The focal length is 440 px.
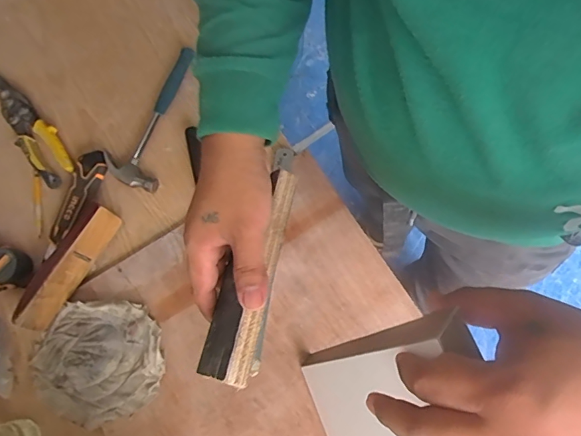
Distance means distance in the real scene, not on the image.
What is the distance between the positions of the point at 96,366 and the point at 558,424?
0.584m

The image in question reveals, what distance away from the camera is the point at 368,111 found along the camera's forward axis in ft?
0.999

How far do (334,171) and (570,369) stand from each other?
117.4 centimetres

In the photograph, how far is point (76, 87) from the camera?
76.2cm

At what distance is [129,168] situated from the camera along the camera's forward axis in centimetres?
70.0

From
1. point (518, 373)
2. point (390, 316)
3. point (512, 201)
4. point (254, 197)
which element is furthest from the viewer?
point (390, 316)

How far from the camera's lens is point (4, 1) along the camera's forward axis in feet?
2.694

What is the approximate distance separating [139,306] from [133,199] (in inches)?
6.89

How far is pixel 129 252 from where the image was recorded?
69.0 cm

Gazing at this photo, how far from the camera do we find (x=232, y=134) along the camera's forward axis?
325 mm

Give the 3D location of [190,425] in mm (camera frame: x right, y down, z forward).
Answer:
(-135, 281, 602)

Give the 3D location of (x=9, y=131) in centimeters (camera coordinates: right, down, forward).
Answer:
(-45.6, -14.0, 73.6)

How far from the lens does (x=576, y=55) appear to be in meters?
0.194

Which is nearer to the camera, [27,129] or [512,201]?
[512,201]

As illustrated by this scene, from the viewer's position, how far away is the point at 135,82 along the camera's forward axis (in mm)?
744

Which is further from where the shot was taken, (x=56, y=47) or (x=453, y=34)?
(x=56, y=47)

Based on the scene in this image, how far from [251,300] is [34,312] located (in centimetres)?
44.3

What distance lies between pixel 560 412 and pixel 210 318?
0.264 metres

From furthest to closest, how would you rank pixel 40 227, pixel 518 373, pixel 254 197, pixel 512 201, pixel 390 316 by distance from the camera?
pixel 40 227 → pixel 390 316 → pixel 254 197 → pixel 512 201 → pixel 518 373

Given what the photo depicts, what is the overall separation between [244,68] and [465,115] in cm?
16.2

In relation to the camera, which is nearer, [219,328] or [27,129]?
[219,328]

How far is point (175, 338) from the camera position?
634mm

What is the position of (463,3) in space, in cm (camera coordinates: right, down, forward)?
(8.2, -10.1, 20.3)
